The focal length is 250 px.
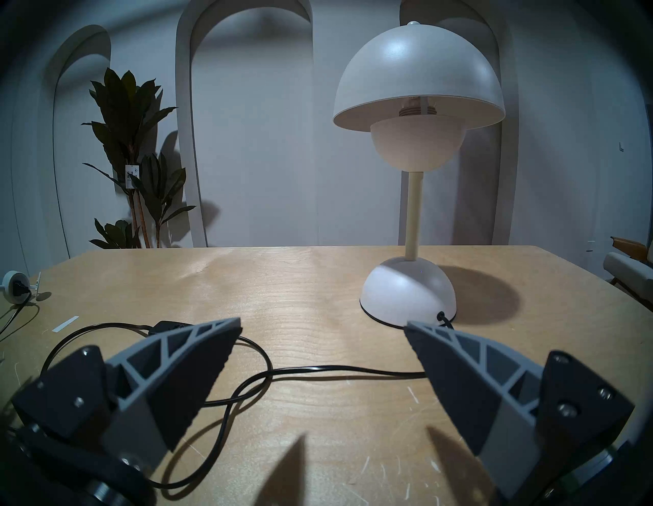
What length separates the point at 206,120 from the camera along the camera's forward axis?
1.47 metres

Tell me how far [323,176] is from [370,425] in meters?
1.40

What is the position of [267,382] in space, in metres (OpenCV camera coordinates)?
(-0.046, 0.108, 0.196)

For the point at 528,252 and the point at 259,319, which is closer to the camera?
the point at 259,319

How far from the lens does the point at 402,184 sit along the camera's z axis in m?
1.50

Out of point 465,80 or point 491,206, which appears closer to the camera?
point 465,80

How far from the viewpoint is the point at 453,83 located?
0.535 ft

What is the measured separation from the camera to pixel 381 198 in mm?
1473

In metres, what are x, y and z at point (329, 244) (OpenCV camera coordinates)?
(0.044, -0.040, 1.556)

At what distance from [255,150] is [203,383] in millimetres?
1647

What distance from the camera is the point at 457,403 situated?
0.234ft

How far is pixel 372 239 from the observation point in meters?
1.54

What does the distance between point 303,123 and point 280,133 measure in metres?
0.15

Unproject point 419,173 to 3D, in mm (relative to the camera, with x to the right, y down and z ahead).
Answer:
(102, -82, 256)

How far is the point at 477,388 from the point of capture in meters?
0.06

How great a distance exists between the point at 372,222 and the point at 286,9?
146.0cm

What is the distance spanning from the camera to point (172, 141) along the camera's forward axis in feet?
4.31

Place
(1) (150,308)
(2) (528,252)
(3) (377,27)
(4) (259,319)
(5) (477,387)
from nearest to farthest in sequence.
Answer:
(5) (477,387) < (4) (259,319) < (1) (150,308) < (2) (528,252) < (3) (377,27)

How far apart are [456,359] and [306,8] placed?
192.4cm

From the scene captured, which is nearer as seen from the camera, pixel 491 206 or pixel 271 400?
pixel 271 400

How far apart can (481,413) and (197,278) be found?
434 millimetres

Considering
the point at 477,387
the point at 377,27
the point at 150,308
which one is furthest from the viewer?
the point at 377,27

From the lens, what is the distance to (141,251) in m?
0.58
